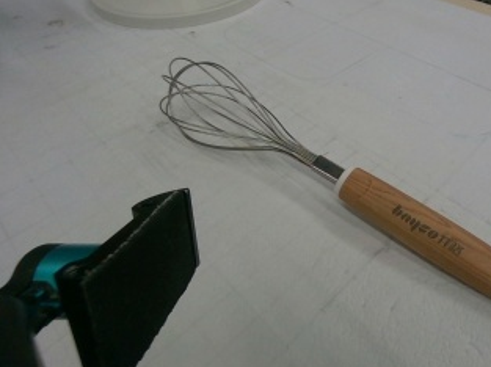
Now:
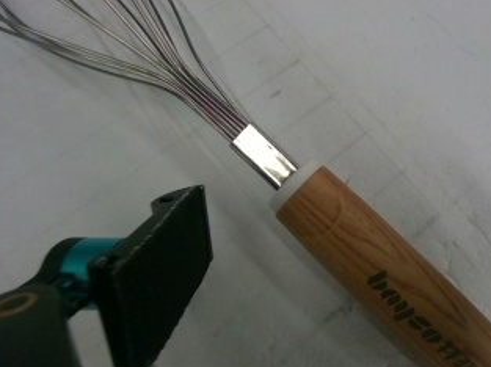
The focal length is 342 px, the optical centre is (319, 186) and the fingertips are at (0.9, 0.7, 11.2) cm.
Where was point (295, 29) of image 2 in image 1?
[330, 125]
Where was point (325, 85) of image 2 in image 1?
[351, 147]
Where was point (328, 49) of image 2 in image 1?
[350, 131]
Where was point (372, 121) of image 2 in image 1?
[380, 159]
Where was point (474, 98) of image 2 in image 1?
[435, 142]
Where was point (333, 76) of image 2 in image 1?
[355, 142]
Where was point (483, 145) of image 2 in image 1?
[447, 163]
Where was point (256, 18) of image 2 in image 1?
[309, 123]
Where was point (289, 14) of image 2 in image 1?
[326, 120]
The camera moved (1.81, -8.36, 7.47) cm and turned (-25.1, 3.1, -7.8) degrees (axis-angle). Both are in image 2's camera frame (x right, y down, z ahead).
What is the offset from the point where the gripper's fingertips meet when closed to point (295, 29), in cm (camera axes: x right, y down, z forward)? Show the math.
Match in image 1: (330, 125)
Lens distortion: small
With the camera's turn undone = (330, 125) rotated by (25.1, -3.1, 7.8) degrees = (333, -53)
Disparity in y = -53 - 29 = -82 px
Pixels from centre = -53 - 186 = -239 px
Depth = (focal length · move down - pixels from centre · move ahead) / disparity = (342 · (-8.36) - (-239) · 7.47) / (-82) = (-2859.12 - (-1785.33)) / (-82) = -1073.79 / (-82) = 13.1 cm
Right of the camera = (x - centre x) · depth / focal length = (295 - 319) · 13.1 / 342 = -0.9 cm
Down from the camera = (y - centre y) · depth / focal length = (29 - 186) · 13.1 / 342 = -6.0 cm
Offset = (right, down, depth) - fingertips = (-0.9, -6.0, 13.1) - (0.9, 0.7, 11.2) = (-1.8, -6.7, 1.9) cm
Between the fingers? no
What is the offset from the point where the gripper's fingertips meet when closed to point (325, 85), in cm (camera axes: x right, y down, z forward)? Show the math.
Match in image 1: (351, 147)
Lens distortion: small
With the camera's turn undone = (351, 147) rotated by (25.1, -3.1, 7.8) degrees = (353, -19)
Disparity in y = -19 - 85 = -104 px
Pixels from centre = -19 - 186 = -205 px
Depth = (focal length · move down - pixels from centre · move ahead) / disparity = (342 · (-8.36) - (-205) · 7.47) / (-104) = (-2859.12 - (-1531.35)) / (-104) = -1327.77 / (-104) = 12.8 cm
Right of the camera = (x - centre x) · depth / focal length = (325 - 319) · 12.8 / 342 = 0.2 cm
Down from the camera = (y - centre y) · depth / focal length = (85 - 186) · 12.8 / 342 = -3.8 cm
Offset = (right, down, depth) - fingertips = (0.2, -3.8, 12.8) - (0.9, 0.7, 11.2) = (-0.7, -4.5, 1.6) cm
Between the fingers? no
